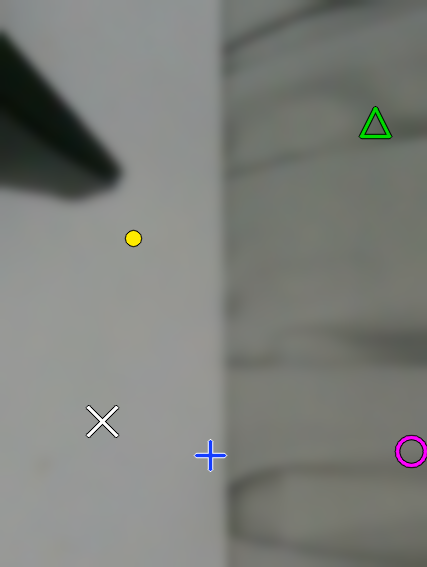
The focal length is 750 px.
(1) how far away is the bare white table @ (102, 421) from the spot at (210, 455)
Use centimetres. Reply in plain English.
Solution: Around 11.7cm, point to point.
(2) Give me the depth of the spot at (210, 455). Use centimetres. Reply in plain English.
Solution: It's roughly 55.8cm from the lens.
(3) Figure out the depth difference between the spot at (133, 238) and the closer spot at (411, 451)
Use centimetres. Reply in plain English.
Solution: 7.3cm farther.
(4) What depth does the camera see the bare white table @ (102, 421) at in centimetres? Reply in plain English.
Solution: About 47.3cm.
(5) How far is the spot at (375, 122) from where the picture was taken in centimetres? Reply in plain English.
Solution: It's about 51.2cm away.
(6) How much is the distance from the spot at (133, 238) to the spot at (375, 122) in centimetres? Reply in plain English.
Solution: 17.9cm or so.
